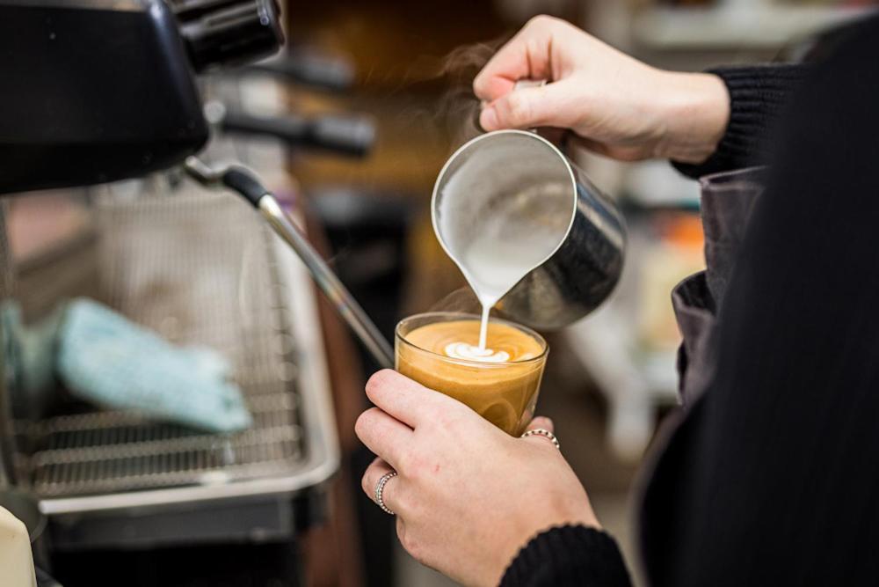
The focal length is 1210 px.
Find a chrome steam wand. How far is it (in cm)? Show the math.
Pixel: (300, 246)
Opposite edges: (194, 157), (393, 366)
Size in the image = sqrt((393 - 194)^2 + (366 - 157)^2) = 289 px
True size ≈ 17.3 cm
Depth = focal length * true size / size in the image = 1210 * 17.3 / 289 = 72.4 cm
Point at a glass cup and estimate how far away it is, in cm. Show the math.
Pixel: (475, 377)
Opposite edges: (395, 338), (535, 399)
Size in the image = sqrt((535 - 395)^2 + (399 - 338)^2) = 153 px
True size ≈ 8.4 cm
Depth = focal length * true size / size in the image = 1210 * 8.4 / 153 = 66.4 cm
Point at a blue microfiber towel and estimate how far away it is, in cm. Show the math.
Pixel: (145, 370)
Opposite edges: (59, 333), (250, 418)
Size in the image = sqrt((250 - 59)^2 + (418 - 333)^2) = 209 px
True size ≈ 15.5 cm
Depth = focal length * true size / size in the image = 1210 * 15.5 / 209 = 89.7 cm
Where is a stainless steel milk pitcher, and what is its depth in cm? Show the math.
Pixel: (529, 209)
Opposite edges: (461, 148), (605, 297)
Size in the image = sqrt((605 - 461)^2 + (297 - 148)^2) = 207 px
True size ≈ 12.5 cm
Depth = focal length * true size / size in the image = 1210 * 12.5 / 207 = 73.1 cm
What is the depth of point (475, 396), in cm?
65.6
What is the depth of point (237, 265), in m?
1.148
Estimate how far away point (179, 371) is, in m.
0.892
